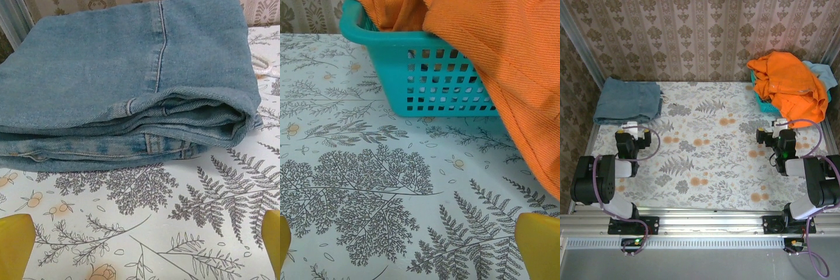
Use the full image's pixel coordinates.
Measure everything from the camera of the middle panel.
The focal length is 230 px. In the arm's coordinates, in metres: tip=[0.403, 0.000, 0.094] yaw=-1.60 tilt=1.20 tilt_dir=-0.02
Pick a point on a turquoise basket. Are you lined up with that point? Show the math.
Turquoise basket: pixel (444, 81)
Spot straight below the gripper: (403, 275)
Error right in the image ≈ 0.038 m
Error up in the image ≈ 0.132 m
Image right, in the arm's axes = (cos(yaw), sin(yaw)) = (cos(-1.60), sin(-1.60)) = (-0.029, -1.000)
Image up, in the arm's axes = (-sin(yaw), cos(yaw)) = (1.000, -0.029)
Move = error right × image right + error up × image up = 0.038 × (-0.029, -1.000) + 0.132 × (1.000, -0.029) = (0.131, -0.042) m
New position = tip + move = (0.403, 0.000) + (0.131, -0.042) = (0.534, -0.042) m
Length of the move = √(0.131² + (-0.042)²) = 0.138 m
Lined up (within 0.02 m)? 0.138 ≥ 0.02, so no
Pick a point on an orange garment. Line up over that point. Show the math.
Orange garment: pixel (514, 64)
Spot straight below the gripper: (403, 275)
Error right in the image ≈ 0.067 m
Error up in the image ≈ 0.083 m
Image right, in the arm's axes = (cos(yaw), sin(yaw)) = (cos(-1.60), sin(-1.60)) = (-0.029, -1.000)
Image up, in the arm's axes = (-sin(yaw), cos(yaw)) = (1.000, -0.029)
Move = error right × image right + error up × image up = 0.067 × (-0.029, -1.000) + 0.083 × (1.000, -0.029) = (0.081, -0.069) m
New position = tip + move = (0.403, 0.000) + (0.081, -0.069) = (0.484, -0.069) m
Length of the move = √(0.081² + (-0.069)²) = 0.106 m
Already lined up (within 0.02 m)? 0.106 ≥ 0.02, so no
